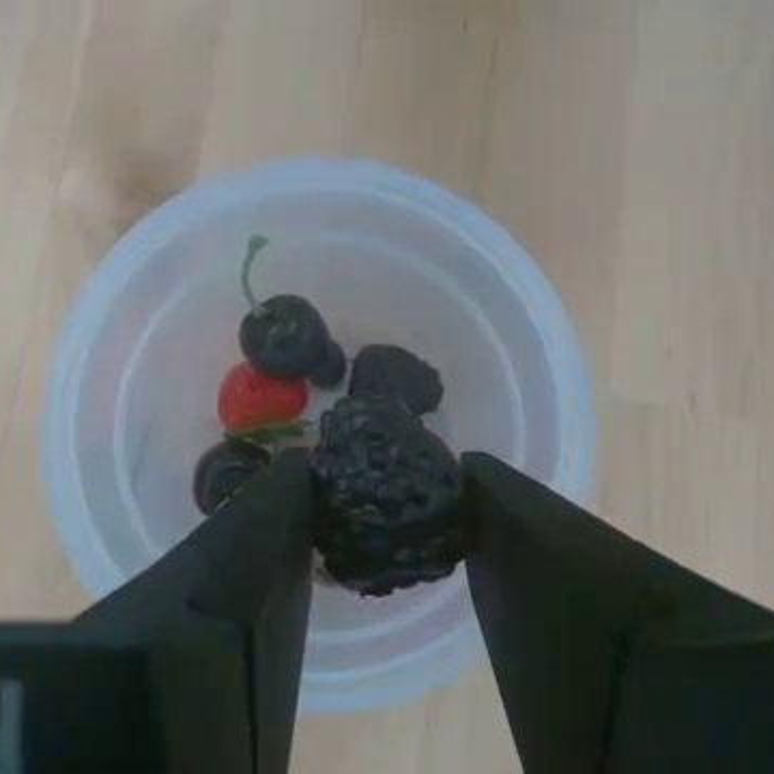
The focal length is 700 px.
How about the dark bumpy berry at 390,482, does it exceed 4 cm across? Answer yes or no.
Answer: No
Which has more distance from the camera: the dark bumpy berry at 390,482 or the translucent white cup?
Answer: The translucent white cup
How long is the dark bumpy berry at 390,482 please? Roughly is fine.
Answer: 3 cm
